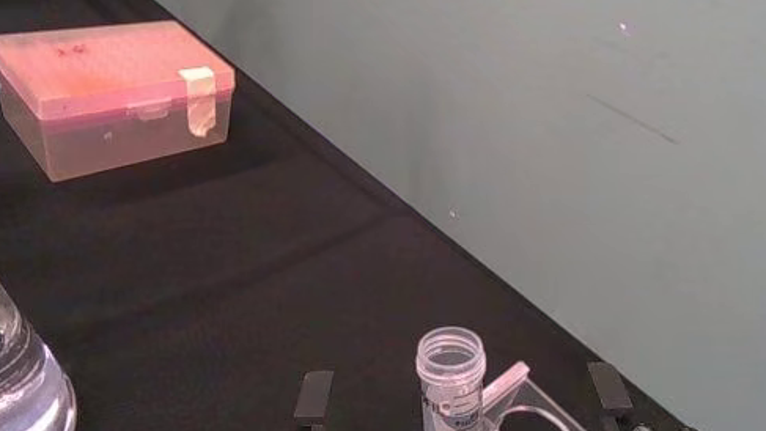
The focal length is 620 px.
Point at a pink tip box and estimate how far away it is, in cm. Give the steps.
Position in the image: (106, 98)
Opposite edges: (2, 110), (234, 90)
Size in pixels = sqrt((234 - 2)^2 + (110 - 90)^2) = 233 px
True size ≈ 13.6 cm
Depth = focal length * true size / size in pixels = 620 * 13.6 / 233 = 36.2 cm
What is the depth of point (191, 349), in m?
0.288
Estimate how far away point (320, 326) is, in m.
0.316
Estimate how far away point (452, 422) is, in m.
0.163
